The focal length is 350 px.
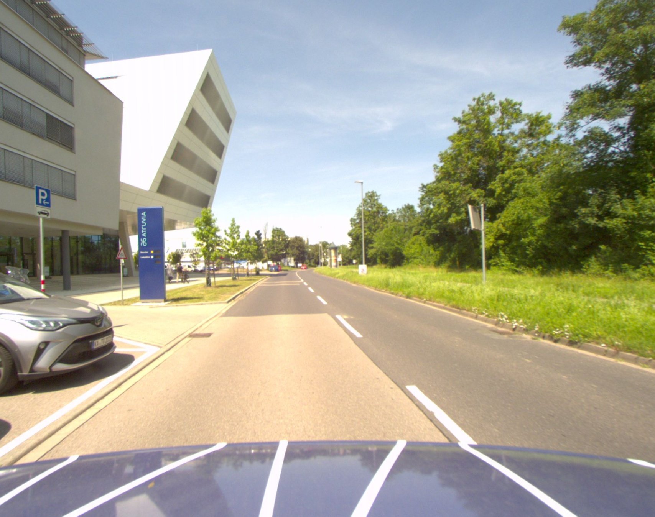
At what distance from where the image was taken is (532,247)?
91.4 feet

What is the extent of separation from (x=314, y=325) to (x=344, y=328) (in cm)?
89

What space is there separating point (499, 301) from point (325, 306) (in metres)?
5.52

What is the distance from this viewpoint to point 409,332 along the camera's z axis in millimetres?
8457

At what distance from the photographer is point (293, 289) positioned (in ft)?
69.0

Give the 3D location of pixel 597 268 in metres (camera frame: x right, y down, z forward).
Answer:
(15.32, 0.64, 22.49)

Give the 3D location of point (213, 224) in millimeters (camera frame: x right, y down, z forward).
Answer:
(-7496, -2145, 21607)

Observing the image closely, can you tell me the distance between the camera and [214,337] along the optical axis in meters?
8.00

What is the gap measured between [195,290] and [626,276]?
23397 mm

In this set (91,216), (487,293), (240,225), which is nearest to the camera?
(487,293)

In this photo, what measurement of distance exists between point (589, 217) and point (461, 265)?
18251 millimetres

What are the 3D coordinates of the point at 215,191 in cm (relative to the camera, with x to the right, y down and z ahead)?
(-1718, -993, 5061)

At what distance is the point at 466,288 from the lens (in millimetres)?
12306

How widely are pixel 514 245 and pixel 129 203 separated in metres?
35.7

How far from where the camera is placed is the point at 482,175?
40.7 meters

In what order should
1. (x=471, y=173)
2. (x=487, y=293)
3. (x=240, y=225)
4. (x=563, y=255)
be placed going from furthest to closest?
(x=471, y=173)
(x=240, y=225)
(x=563, y=255)
(x=487, y=293)

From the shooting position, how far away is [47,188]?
64.4 ft

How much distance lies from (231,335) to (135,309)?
6.49 meters

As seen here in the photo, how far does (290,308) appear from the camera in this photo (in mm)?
12434

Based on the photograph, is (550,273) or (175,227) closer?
(550,273)

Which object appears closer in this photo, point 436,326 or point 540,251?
point 436,326

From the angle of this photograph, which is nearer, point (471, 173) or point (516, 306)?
point (516, 306)

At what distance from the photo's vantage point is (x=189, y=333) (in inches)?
327
